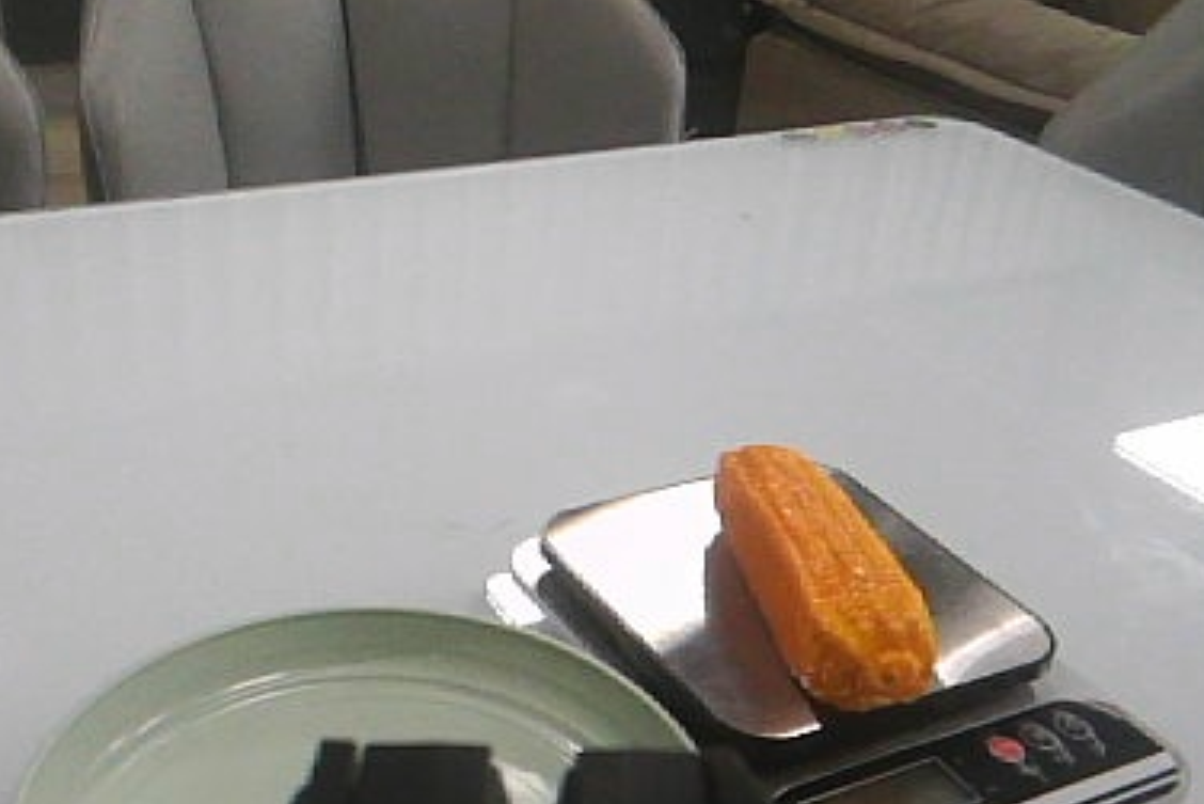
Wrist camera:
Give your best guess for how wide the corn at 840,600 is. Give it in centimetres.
4.4
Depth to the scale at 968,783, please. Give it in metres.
0.481
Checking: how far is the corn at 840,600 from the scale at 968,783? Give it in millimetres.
70
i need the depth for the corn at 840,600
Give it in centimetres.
47.0
